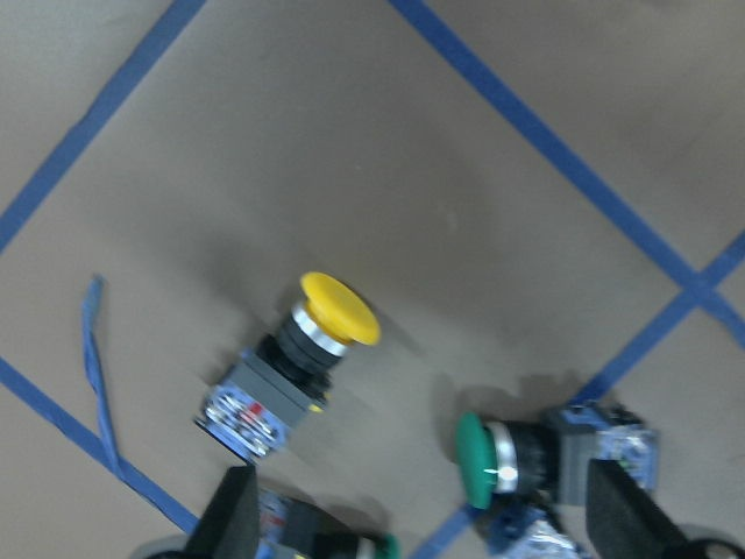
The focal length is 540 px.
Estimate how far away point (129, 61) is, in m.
0.223
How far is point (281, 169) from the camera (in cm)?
23.1
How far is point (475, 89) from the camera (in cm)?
22.6
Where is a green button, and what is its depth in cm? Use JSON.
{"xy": [474, 441], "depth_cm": 22.0}
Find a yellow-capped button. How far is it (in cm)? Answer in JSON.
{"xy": [334, 308], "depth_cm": 20.8}
